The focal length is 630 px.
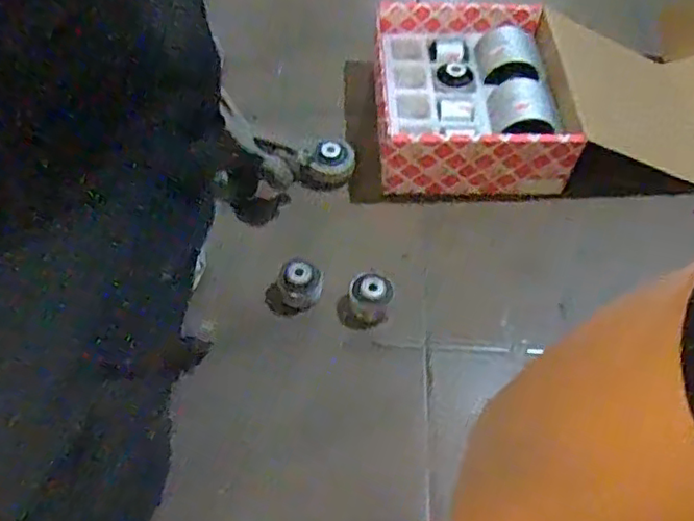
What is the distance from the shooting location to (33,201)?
60.3 centimetres

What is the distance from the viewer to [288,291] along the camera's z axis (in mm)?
658

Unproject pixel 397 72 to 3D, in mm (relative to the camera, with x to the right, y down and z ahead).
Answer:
(63, -236, 793)

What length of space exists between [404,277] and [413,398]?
0.745 feet

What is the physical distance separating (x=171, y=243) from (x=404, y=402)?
0.284 m

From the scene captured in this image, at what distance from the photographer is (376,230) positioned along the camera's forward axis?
790mm

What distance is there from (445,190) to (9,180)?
18.25 inches

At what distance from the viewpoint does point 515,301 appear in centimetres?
82.6

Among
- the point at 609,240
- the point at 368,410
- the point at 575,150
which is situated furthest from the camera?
the point at 609,240

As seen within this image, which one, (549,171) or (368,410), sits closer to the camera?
(368,410)

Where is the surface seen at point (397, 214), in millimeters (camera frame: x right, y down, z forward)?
(63, -58, 784)

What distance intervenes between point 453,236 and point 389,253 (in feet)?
0.276

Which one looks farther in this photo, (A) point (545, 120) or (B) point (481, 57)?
(B) point (481, 57)

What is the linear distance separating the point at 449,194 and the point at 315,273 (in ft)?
0.689

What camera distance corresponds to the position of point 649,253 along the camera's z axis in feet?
2.543

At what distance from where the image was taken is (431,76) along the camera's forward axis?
810 mm

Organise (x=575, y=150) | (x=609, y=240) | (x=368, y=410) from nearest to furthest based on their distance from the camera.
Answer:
(x=368, y=410)
(x=575, y=150)
(x=609, y=240)

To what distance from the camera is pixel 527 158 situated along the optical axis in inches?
28.08

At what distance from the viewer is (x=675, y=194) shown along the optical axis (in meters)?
0.731

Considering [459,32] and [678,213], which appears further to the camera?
[459,32]

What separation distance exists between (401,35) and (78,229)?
1.551 feet

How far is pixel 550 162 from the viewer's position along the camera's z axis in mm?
715

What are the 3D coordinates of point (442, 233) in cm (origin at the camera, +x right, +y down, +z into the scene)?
(12.0, -3.3, 79.5)
